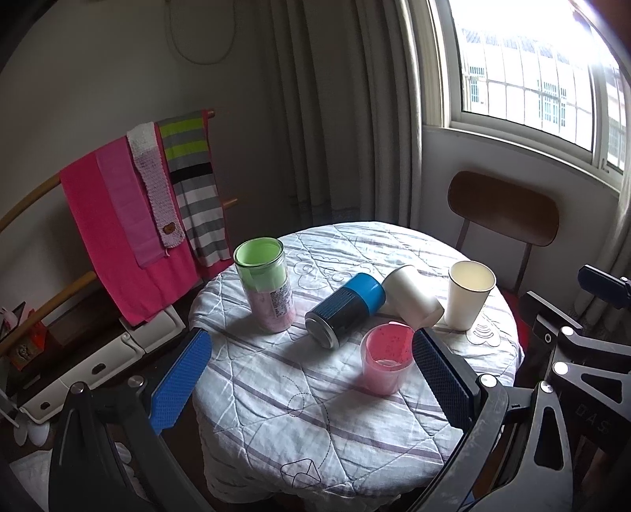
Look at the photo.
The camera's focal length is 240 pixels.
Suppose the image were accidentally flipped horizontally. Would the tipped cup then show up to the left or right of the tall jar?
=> Left.
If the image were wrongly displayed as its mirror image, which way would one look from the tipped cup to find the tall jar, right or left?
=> Right.
